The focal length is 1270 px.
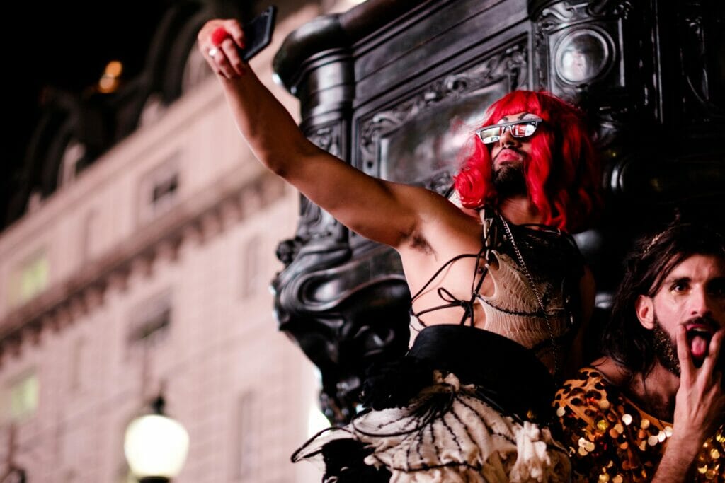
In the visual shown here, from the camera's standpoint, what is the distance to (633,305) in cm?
381

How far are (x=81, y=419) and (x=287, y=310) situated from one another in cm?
2740

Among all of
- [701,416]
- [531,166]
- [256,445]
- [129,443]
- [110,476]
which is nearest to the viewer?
[701,416]

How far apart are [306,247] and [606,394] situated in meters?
2.25

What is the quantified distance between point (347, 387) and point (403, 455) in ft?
8.06

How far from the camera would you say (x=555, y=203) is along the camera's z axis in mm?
4184

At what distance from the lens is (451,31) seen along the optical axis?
5.27 metres

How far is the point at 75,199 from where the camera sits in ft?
113

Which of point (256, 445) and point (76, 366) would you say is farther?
point (76, 366)

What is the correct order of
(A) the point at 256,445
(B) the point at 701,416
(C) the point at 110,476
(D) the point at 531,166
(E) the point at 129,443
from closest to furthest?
1. (B) the point at 701,416
2. (D) the point at 531,166
3. (E) the point at 129,443
4. (A) the point at 256,445
5. (C) the point at 110,476

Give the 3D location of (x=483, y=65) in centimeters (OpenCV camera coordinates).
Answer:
(49, -71, 511)

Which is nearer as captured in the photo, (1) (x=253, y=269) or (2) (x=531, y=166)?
(2) (x=531, y=166)

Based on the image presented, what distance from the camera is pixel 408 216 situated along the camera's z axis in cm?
391

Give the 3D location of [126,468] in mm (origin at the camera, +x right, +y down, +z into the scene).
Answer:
(-5389, 5187, 29094)

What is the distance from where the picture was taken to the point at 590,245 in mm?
4484

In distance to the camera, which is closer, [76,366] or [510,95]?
[510,95]

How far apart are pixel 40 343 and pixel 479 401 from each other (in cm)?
3297

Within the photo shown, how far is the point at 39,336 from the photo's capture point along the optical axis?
115 feet

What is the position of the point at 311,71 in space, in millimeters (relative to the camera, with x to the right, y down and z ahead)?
(-234, -788, 5887)

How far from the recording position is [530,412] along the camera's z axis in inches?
140

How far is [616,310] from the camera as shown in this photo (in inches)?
151

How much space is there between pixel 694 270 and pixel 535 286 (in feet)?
1.55

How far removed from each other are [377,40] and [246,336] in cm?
2036
